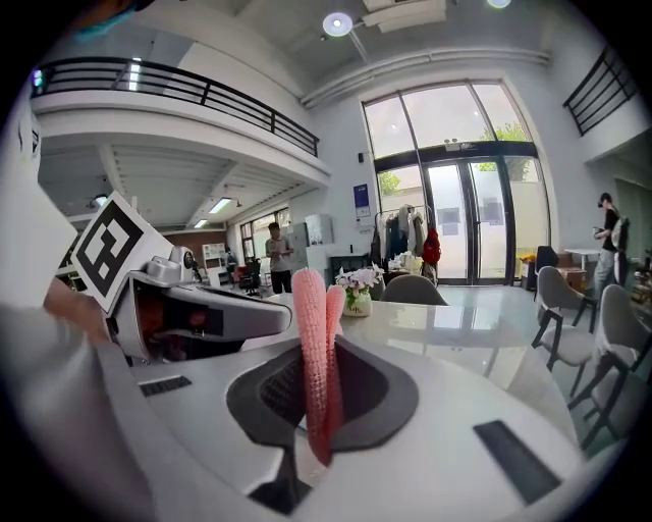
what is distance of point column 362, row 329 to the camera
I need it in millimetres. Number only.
489
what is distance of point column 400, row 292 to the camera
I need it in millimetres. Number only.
805
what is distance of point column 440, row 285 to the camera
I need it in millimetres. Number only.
2638
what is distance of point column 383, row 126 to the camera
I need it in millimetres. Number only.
2675
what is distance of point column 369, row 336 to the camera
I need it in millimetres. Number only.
441
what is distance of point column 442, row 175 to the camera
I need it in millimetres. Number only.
2340
